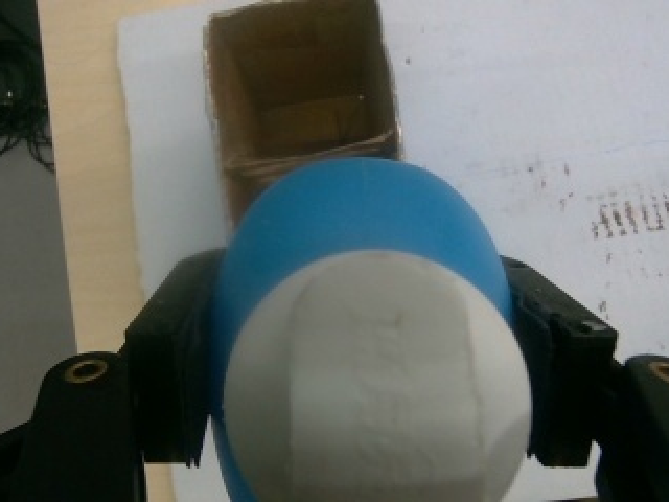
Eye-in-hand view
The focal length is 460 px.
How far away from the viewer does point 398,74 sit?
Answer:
16.9 in.
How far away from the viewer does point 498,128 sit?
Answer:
16.7 in.
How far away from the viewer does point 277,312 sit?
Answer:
2.6 in.
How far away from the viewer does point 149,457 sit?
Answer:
3.0 in.
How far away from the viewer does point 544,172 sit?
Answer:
16.6 in.
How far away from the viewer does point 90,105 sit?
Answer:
17.7 in.
